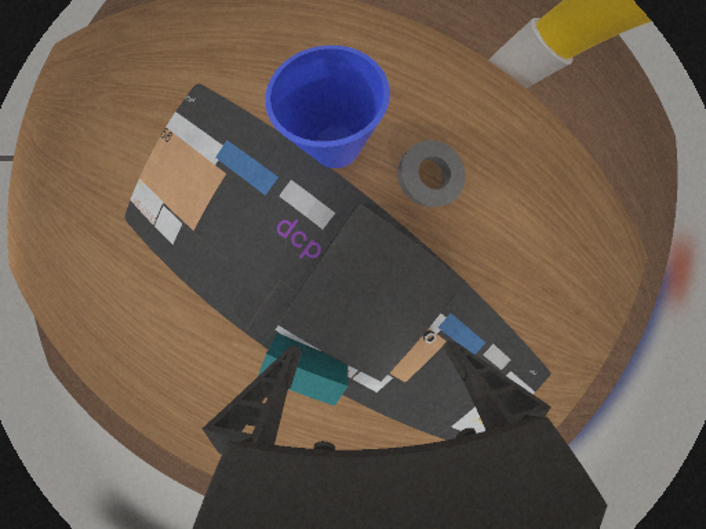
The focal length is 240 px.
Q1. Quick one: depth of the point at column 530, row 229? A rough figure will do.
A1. Looks like 232 millimetres.

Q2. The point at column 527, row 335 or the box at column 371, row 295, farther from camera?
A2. The point at column 527, row 335 is the farther one.

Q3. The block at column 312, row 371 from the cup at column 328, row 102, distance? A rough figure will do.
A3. Close to 238 millimetres.

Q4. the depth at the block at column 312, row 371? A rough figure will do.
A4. Its depth is about 216 millimetres.

